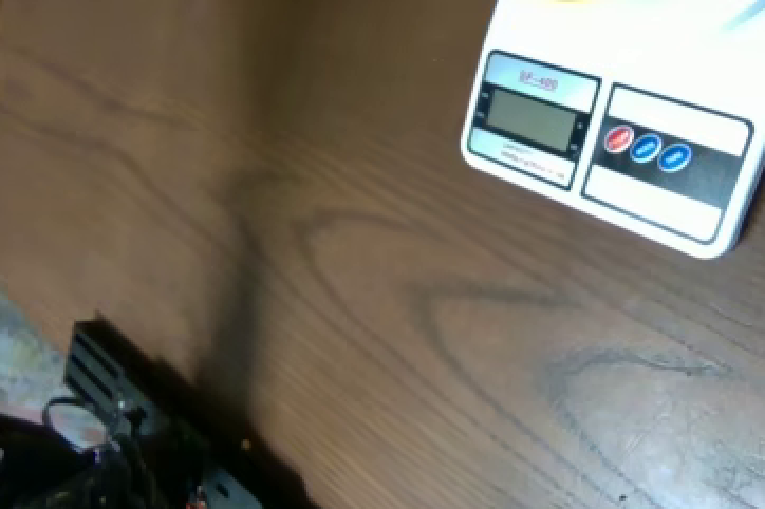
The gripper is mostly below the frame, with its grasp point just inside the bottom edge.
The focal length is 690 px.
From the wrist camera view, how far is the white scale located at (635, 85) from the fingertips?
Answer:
24.8 cm
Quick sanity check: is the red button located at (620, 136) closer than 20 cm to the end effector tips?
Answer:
no
